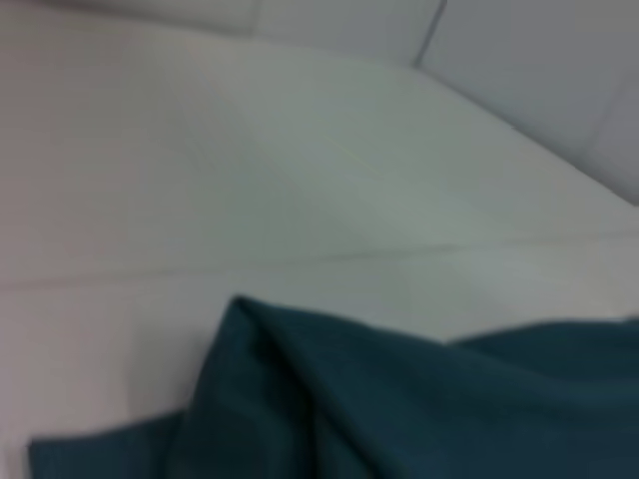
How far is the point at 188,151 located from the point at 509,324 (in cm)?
31.2

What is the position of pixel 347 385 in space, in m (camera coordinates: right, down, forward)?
(0.019, 0.076, 0.325)

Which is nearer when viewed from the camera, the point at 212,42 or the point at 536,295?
the point at 536,295

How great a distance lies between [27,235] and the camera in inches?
14.97

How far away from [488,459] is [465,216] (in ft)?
1.116

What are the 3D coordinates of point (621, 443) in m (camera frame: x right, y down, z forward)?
(0.193, 0.125, 0.385)

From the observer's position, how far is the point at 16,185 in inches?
16.57

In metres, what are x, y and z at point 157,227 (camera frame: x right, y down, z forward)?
(-0.110, -0.012, 0.432)

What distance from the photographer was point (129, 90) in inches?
24.53

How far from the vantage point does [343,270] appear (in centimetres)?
46.5

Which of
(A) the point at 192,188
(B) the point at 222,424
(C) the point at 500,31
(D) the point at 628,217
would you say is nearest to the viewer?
(B) the point at 222,424

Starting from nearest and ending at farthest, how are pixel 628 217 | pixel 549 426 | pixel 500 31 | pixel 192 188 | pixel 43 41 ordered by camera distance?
pixel 549 426 → pixel 192 188 → pixel 43 41 → pixel 628 217 → pixel 500 31

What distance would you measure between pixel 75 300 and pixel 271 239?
16.3 centimetres

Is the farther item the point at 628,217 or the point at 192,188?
the point at 628,217

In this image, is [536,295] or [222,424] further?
[536,295]

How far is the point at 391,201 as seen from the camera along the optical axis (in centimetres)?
60.5

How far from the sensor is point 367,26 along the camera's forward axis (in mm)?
1092

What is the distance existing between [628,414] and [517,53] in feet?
2.521

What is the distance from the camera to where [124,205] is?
0.443 meters

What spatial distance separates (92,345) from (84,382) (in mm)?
26

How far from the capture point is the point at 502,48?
1.050 meters

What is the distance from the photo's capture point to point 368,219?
55.3 cm

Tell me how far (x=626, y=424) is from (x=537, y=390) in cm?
6.8
